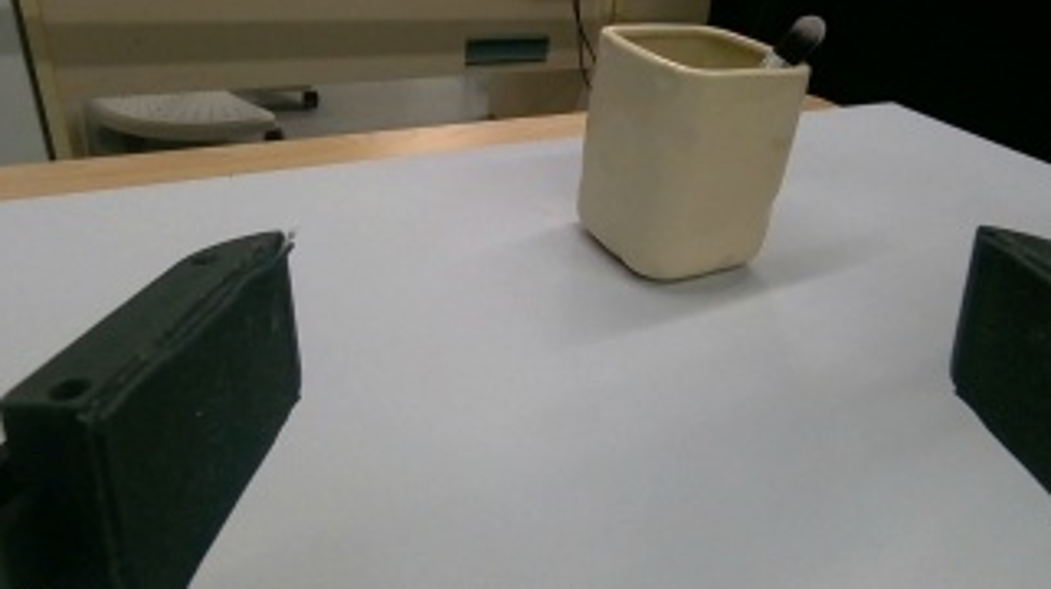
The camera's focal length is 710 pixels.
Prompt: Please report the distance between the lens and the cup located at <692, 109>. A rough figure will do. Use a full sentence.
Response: From the lens, the cup located at <692, 109> is about 12 in away.

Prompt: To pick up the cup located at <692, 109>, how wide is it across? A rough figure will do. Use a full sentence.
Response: For the cup located at <692, 109>, the width is 4 in.

